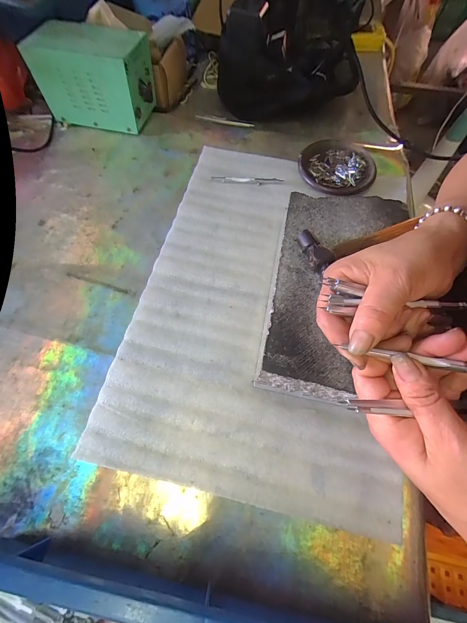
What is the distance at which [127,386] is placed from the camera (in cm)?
29.9

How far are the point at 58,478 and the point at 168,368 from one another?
0.147 meters

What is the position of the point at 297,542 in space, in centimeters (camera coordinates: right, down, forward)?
(6.0, 21.4, 25.1)

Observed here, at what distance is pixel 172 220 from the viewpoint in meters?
0.391

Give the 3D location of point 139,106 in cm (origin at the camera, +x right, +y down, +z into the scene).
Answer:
(-15.7, -34.1, 45.2)

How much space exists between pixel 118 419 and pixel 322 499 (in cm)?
22.1

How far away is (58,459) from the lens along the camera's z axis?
27.7cm

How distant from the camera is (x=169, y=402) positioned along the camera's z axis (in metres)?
0.294

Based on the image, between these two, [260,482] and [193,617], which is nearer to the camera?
[193,617]

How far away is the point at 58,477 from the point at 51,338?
0.150 m

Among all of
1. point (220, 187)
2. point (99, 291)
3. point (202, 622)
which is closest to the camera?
point (202, 622)

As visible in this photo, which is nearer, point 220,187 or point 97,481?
point 97,481

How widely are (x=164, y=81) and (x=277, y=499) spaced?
653mm

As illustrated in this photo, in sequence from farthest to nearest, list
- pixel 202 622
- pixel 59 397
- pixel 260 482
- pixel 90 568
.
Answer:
pixel 59 397 → pixel 260 482 → pixel 90 568 → pixel 202 622

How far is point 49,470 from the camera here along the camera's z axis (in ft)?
0.894

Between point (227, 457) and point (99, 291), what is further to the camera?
point (99, 291)

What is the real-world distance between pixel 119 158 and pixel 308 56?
1.306 ft

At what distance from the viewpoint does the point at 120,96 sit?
0.419 m

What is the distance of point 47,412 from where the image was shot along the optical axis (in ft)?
0.961

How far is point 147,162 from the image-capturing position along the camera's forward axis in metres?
0.448

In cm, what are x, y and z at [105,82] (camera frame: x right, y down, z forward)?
(-19.1, -34.4, 40.7)

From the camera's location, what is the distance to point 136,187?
42.1cm

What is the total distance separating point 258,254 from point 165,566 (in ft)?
1.132
